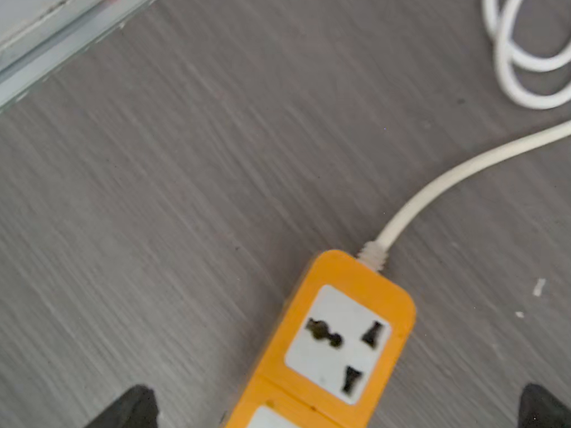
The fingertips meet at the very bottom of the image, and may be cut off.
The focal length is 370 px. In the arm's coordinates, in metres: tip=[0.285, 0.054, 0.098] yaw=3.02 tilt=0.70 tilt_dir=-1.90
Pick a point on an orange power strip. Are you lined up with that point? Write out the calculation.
Orange power strip: at (339, 345)
Spot straight below the gripper: (305, 367)
Gap right in the image: about 0.013 m
Gap up in the image: about 0.008 m
Image right, in the arm's axes = (cos(yaw), sin(yaw)) = (cos(3.02), sin(3.02)) = (-0.993, 0.121)
Image up, in the arm's axes = (-sin(yaw), cos(yaw)) = (-0.121, -0.993)
Move = gap right * image right + gap up * image up = 0.013 * (-0.993, 0.121) + 0.008 * (-0.121, -0.993) = (-0.014, -0.006) m
Target = tip + move = (0.285, 0.054) + (-0.014, -0.006) = (0.271, 0.048) m
Length of the move = sqrt((-0.014)^2 + (-0.006)^2) = 0.015 m
Lined up (within 0.02 m)? 0.015 < 0.02, so yes
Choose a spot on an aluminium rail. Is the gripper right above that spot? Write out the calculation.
Aluminium rail: at (13, 67)
Spot straight below the gripper: (305, 367)
Gap right in the image: about -0.144 m
Gap up in the image: about 0.130 m
Image right, in the arm's axes = (cos(yaw), sin(yaw)) = (cos(3.02), sin(3.02)) = (-0.993, 0.121)
Image up, in the arm's axes = (-sin(yaw), cos(yaw)) = (-0.121, -0.993)
Move = gap right * image right + gap up * image up = -0.144 * (-0.993, 0.121) + 0.130 * (-0.121, -0.993) = (0.127, -0.147) m
Target = tip + move = (0.285, 0.054) + (0.127, -0.147) = (0.412, -0.093) m
Length of the move = sqrt(0.127^2 + (-0.147)^2) = 0.194 m
Lined up (within 0.02 m)? 0.194 >= 0.02, so no
